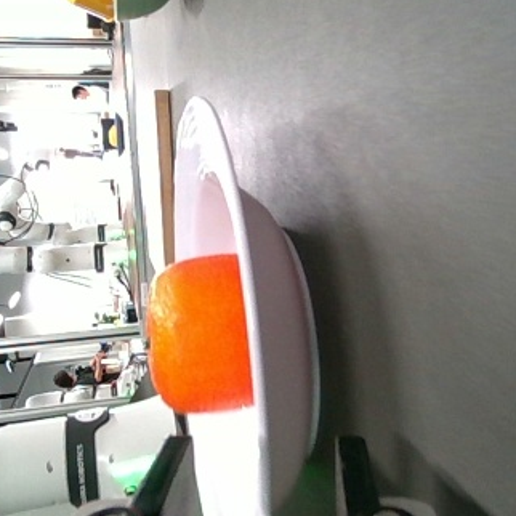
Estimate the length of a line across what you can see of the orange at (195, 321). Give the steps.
Actual size ≈ 5.8 cm
Opposite edges: (190, 260), (204, 410)
Apparent size = √((204 - 190)² + (410 - 260)²) = 151 px
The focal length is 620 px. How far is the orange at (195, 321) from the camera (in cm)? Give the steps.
Distance = focal length · actual size / apparent size = 620 · 5.8 / 151 = 23.8 cm
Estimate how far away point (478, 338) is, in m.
0.130
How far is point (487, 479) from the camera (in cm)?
13.1
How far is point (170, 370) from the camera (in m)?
0.228
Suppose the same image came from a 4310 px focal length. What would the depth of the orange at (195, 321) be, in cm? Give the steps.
Distance = focal length · actual size / apparent size = 4310 · 5.8 / 151 = 165.5 cm
